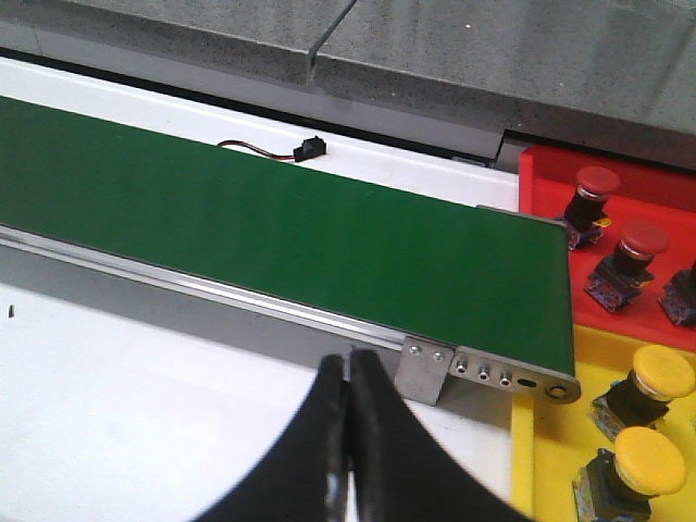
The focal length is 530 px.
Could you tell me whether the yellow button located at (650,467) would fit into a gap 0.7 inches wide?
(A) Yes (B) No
(B)
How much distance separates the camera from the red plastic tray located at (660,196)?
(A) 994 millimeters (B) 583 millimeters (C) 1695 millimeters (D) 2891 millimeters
(B)
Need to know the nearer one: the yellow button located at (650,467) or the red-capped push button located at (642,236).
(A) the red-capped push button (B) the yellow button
(B)
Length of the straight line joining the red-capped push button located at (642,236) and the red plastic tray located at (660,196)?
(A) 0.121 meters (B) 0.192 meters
(B)
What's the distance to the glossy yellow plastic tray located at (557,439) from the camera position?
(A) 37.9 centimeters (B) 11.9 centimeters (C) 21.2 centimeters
(A)
